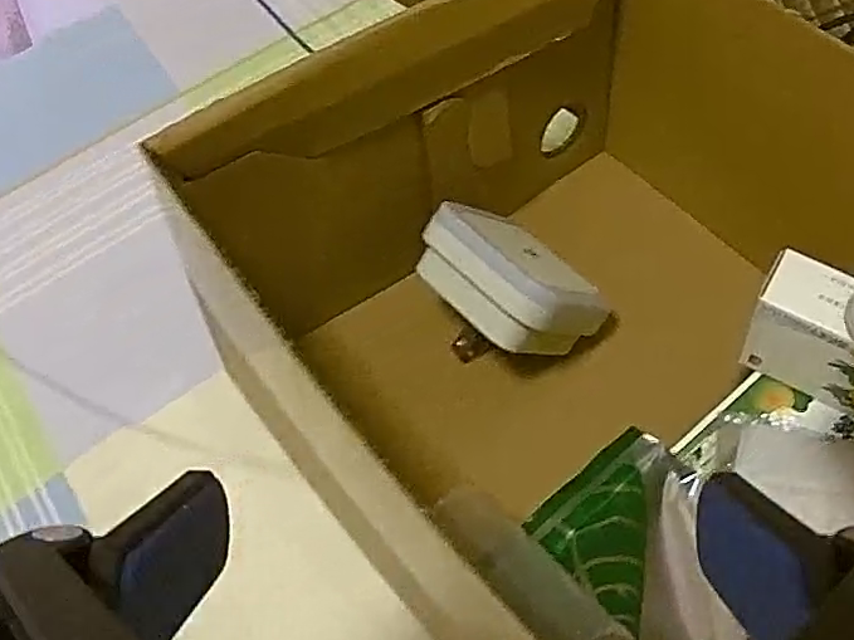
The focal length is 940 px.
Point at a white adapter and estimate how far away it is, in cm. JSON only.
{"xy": [512, 298], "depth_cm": 32.4}
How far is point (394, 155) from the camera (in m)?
0.345
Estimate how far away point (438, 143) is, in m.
0.355
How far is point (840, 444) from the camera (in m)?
0.284
